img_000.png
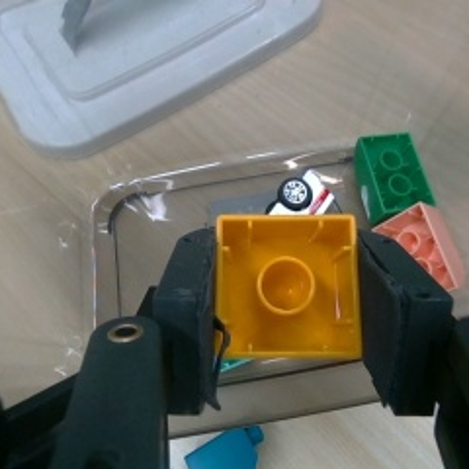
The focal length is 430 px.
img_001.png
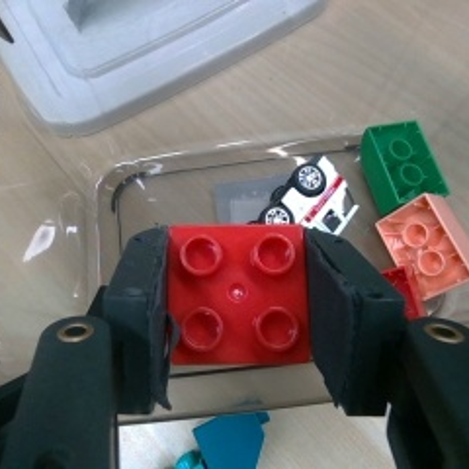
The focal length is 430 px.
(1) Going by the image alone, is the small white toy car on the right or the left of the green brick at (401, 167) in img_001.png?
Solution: left
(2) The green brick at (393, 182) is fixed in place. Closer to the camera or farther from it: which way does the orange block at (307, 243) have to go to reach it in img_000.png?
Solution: farther
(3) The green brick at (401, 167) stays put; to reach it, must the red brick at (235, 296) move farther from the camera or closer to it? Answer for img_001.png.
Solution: farther
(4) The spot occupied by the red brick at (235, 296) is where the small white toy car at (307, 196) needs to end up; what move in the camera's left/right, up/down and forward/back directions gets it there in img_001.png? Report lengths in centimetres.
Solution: left: 4.5 centimetres, then down: 3.2 centimetres, then back: 11.2 centimetres
